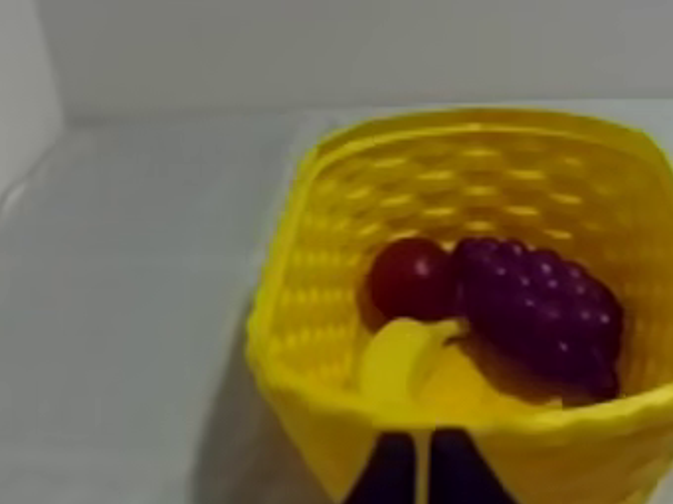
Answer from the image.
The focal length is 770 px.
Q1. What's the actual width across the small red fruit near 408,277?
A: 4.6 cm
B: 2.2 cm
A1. A

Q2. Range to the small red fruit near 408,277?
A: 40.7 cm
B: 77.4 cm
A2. A

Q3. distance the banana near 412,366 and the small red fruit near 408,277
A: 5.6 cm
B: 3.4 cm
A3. A

